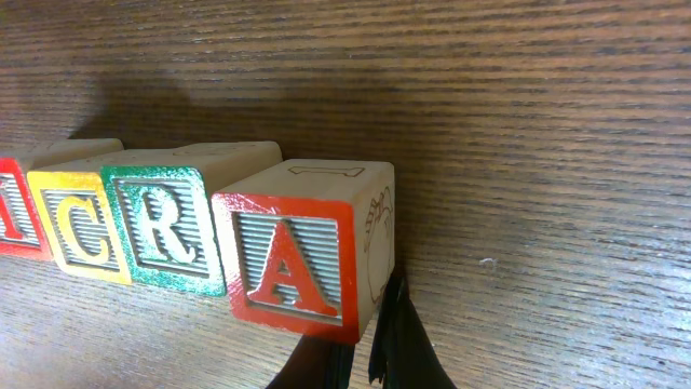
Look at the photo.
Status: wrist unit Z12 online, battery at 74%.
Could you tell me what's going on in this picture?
A row of wooden alphabet blocks with raised, painted letters sits on a brown wood-grain surface. Dark gripper tips reach in from the bottom edge, close to the block at the right end of the row.
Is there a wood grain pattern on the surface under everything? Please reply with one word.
Yes
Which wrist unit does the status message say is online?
Unit Z12
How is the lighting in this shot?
The lighting is soft and somewhat dim, with a brighter sheen towards the lower corners.
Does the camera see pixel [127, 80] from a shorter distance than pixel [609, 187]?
No
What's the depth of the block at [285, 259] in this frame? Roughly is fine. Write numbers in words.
Seven centimetres
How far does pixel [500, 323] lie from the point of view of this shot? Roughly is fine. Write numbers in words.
Nine centimetres
